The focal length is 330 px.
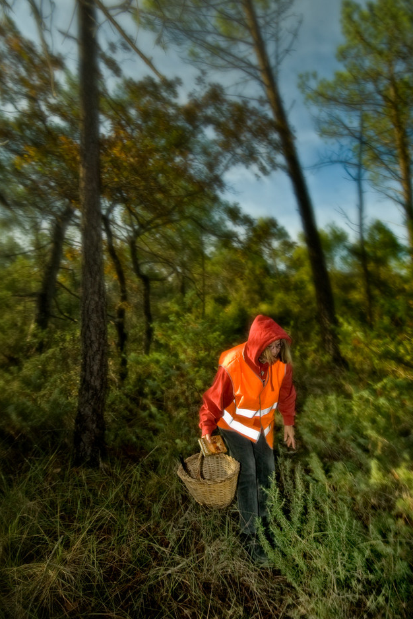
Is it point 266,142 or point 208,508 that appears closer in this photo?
point 208,508

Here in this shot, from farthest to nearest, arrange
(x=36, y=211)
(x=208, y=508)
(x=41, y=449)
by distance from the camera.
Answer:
(x=36, y=211) → (x=41, y=449) → (x=208, y=508)

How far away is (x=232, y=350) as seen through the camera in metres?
2.70

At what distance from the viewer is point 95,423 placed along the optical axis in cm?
411

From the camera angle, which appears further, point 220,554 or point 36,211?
point 36,211

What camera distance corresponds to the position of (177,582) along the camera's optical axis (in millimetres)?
2503

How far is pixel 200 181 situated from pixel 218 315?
2.83 meters

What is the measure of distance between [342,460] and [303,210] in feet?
14.7

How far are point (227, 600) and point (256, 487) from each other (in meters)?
0.74

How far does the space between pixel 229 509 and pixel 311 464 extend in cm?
85

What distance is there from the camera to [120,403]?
17.7ft

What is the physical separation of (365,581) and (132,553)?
5.75ft

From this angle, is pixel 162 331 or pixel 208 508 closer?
pixel 208 508

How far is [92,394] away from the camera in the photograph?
413 centimetres

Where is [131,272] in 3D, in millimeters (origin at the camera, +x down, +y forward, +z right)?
(-977, 8698, -1955)

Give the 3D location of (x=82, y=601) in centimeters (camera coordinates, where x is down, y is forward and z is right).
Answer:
(209, 243, -88)

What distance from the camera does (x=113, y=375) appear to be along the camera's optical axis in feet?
20.6

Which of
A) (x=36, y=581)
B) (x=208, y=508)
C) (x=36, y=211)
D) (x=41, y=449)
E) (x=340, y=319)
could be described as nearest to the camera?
(x=36, y=581)

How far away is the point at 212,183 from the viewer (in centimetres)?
689

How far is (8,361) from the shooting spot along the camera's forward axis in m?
6.44

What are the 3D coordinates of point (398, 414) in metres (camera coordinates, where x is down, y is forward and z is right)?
(1.05, 3.32, 1.92)

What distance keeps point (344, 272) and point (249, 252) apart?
6.05 feet

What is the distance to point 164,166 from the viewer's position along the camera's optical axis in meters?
6.46
